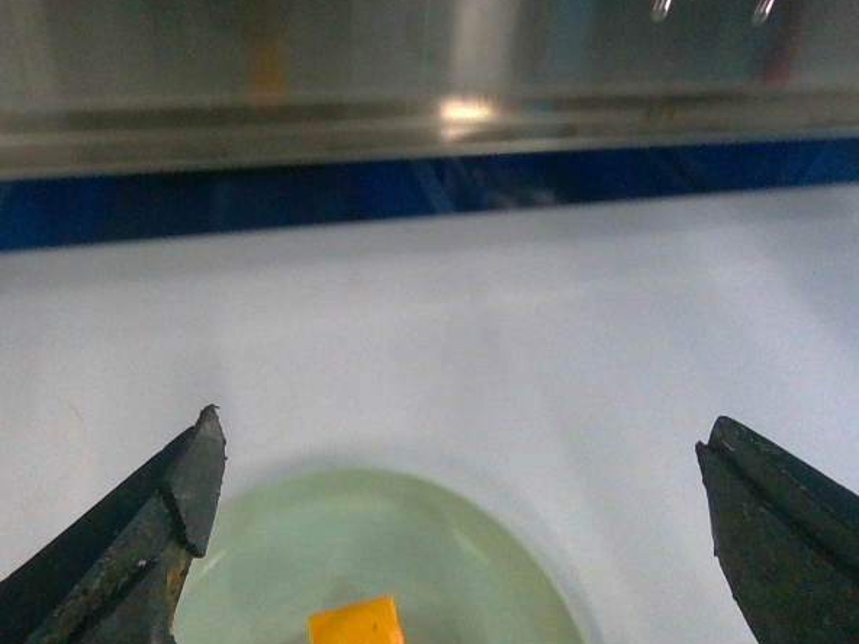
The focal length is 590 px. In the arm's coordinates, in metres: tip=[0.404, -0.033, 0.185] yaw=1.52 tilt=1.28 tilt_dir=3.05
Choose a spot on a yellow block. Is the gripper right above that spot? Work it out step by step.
Yellow block: pixel (356, 627)
Spot straight below the gripper: (399, 634)
Error right in the image ≈ -0.014 m
Error up in the image ≈ 0.002 m
Image right, in the arm's axes = (cos(yaw), sin(yaw)) = (cos(1.52), sin(1.52)) = (0.051, 0.999)
Image up, in the arm's axes = (-sin(yaw), cos(yaw)) = (-0.999, 0.051)
Move = error right × image right + error up × image up = -0.014 × (0.051, 0.999) + 0.002 × (-0.999, 0.051) = (-0.003, -0.014) m
New position = tip + move = (0.404, -0.033) + (-0.003, -0.014) = (0.401, -0.047) m
Length of the move = √((-0.003)² + (-0.014)²) = 0.014 m
Lined up (within 0.02 m)? 0.014 < 0.02, so yes
